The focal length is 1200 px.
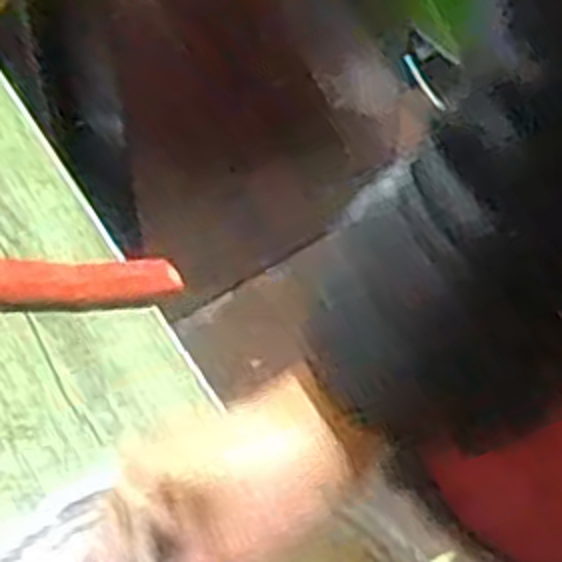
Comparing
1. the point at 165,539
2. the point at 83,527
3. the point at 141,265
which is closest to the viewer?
the point at 165,539

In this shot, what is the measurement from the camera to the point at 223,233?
4.968ft

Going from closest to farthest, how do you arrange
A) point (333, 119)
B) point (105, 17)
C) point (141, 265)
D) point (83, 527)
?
point (83, 527), point (141, 265), point (105, 17), point (333, 119)

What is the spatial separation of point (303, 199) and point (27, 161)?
694 mm

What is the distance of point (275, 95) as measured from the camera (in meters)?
1.378

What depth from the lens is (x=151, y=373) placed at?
2.425 ft

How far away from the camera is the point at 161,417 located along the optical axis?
0.724 meters

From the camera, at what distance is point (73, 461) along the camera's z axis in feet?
2.314

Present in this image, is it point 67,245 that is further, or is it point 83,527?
point 67,245

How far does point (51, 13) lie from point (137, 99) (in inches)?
8.33

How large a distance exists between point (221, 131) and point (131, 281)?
25.13 inches

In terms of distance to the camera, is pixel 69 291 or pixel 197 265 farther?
pixel 197 265

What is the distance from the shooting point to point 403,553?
54.4 cm

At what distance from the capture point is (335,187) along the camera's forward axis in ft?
5.055

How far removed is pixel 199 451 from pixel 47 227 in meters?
0.213

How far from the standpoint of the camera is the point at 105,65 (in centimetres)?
119.8

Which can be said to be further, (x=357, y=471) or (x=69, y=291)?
(x=69, y=291)

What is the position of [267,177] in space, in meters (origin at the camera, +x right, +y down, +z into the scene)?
(-0.017, -0.127, 1.475)

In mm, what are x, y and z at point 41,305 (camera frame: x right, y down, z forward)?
(-155, 16, 770)

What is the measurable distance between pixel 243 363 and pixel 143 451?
760 millimetres

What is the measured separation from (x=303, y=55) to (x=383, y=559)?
0.884 m

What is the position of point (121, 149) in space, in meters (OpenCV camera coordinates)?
(-0.178, -0.147, 1.326)

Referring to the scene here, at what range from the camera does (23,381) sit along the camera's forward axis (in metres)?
0.742
